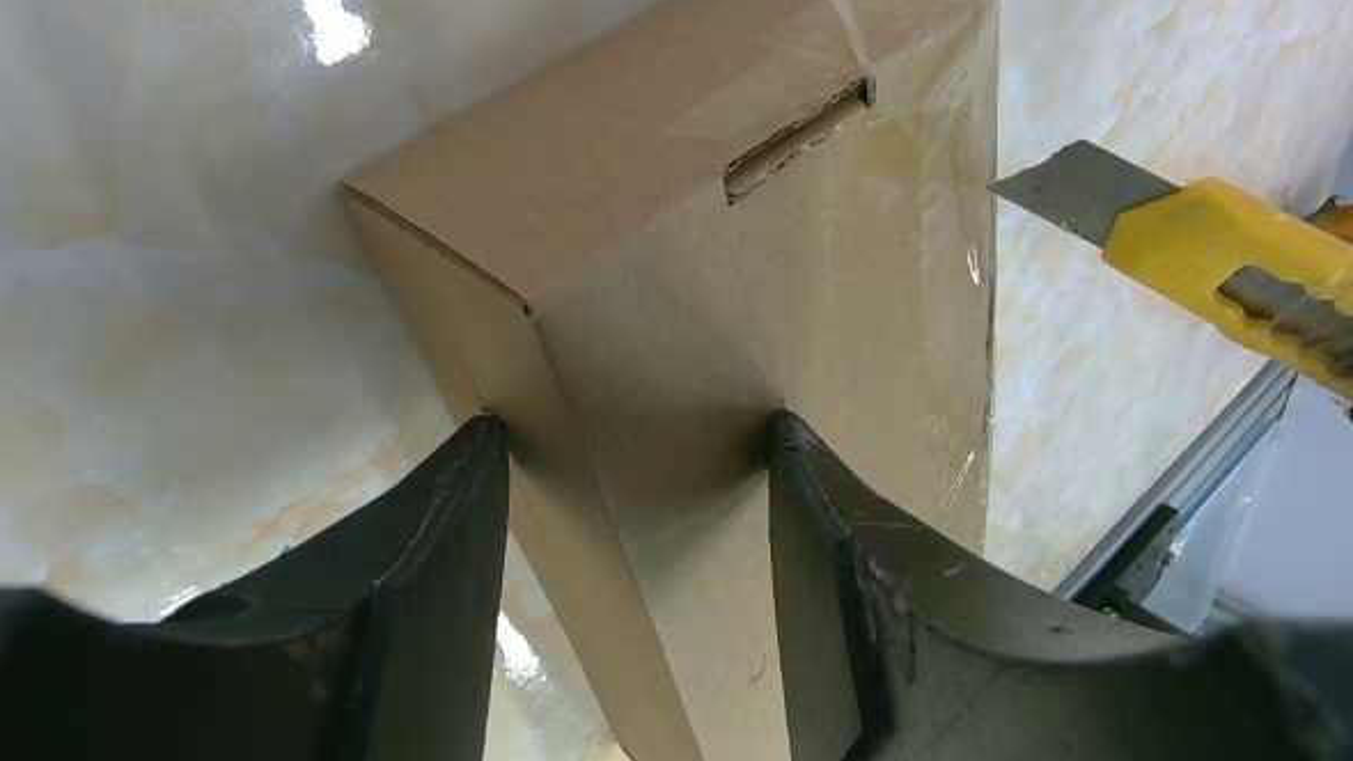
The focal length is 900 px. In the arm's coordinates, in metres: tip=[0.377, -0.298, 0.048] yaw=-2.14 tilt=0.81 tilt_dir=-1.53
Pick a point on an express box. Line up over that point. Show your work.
Express box: at (689, 230)
Spot straight below the gripper: (636, 439)
Offset right in the picture ≈ -0.009 m, ignoring height (the point only appears right of the landing spot because of the viewpoint)
Offset up in the picture ≈ 0.045 m
Picture right, in the arm's axes = (cos(yaw), sin(yaw)) = (cos(-2.14), sin(-2.14)) = (-0.539, -0.842)
Picture up, in the arm's axes = (-sin(yaw), cos(yaw)) = (0.842, -0.539)
Move = offset right × picture right + offset up × picture up = -0.009 × (-0.539, -0.842) + 0.045 × (0.842, -0.539) = (0.043, -0.017) m
New position = tip + move = (0.377, -0.298) + (0.043, -0.017) = (0.420, -0.315) m
Length of the move = √(0.043² + (-0.017)²) = 0.046 m
Lined up already (within 0.02 m)? 0.046 ≥ 0.02, so no
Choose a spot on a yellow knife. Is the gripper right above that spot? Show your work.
Yellow knife: at (1228, 260)
Spot straight below the gripper: (636, 439)
Offset right in the picture ≈ 0.070 m
Offset up in the picture ≈ 0.032 m
Picture right, in the arm's axes = (cos(yaw), sin(yaw)) = (cos(-2.14), sin(-2.14)) = (-0.539, -0.842)
Picture up, in the arm's axes = (-sin(yaw), cos(yaw)) = (0.842, -0.539)
Move = offset right × picture right + offset up × picture up = 0.070 × (-0.539, -0.842) + 0.032 × (0.842, -0.539) = (-0.011, -0.076) m
New position = tip + move = (0.377, -0.298) + (-0.011, -0.076) = (0.366, -0.374) m
Length of the move = √((-0.011)² + (-0.076)²) = 0.077 m
Lined up (within 0.02 m)? 0.077 ≥ 0.02, so no
